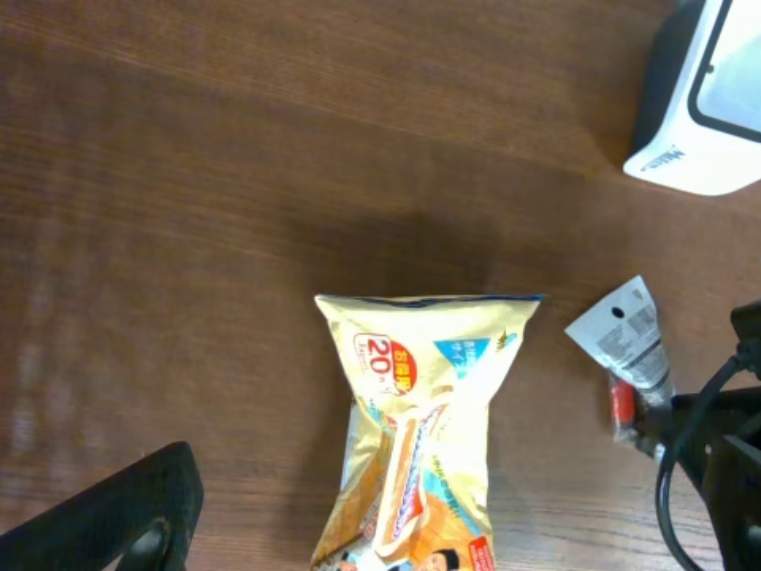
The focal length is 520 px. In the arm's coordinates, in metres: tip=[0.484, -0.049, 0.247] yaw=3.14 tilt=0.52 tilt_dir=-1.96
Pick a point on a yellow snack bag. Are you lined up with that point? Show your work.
Yellow snack bag: pixel (428, 348)
Spot straight below the gripper: (383, 357)
Error right in the picture ≈ 0.025 m
Error up in the picture ≈ 0.004 m
Picture right, in the arm's axes = (cos(yaw), sin(yaw)) = (cos(3.14), sin(3.14)) = (-1.000, 0.002)
Picture up, in the arm's axes = (-sin(yaw), cos(yaw)) = (-0.002, -1.000)
Move = error right × picture right + error up × picture up = 0.025 × (-1.000, 0.002) + 0.004 × (-0.002, -1.000) = (-0.025, -0.004) m
Target = tip + move = (0.484, -0.049) + (-0.025, -0.004) = (0.459, -0.053) m
Distance to move = √((-0.025)² + (-0.004)²) = 0.025 m
Lined up (within 0.02 m)? 0.025 ≥ 0.02, so no
